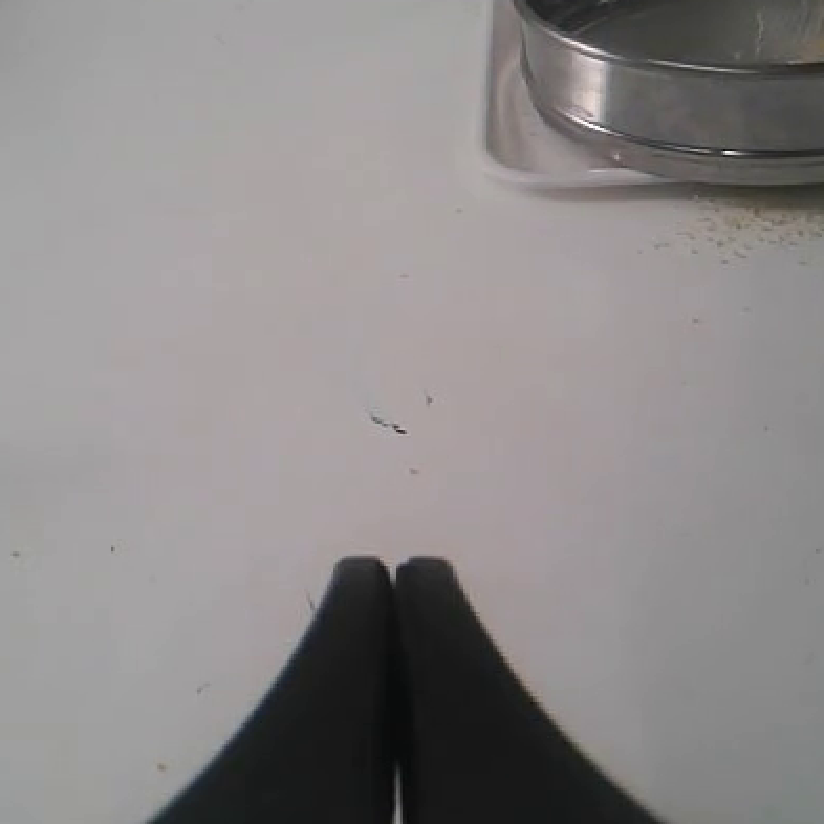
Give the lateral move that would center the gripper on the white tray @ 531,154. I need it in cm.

Should be 6.3 cm right.

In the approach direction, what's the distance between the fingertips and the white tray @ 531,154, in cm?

33.2 cm from the fingertips.

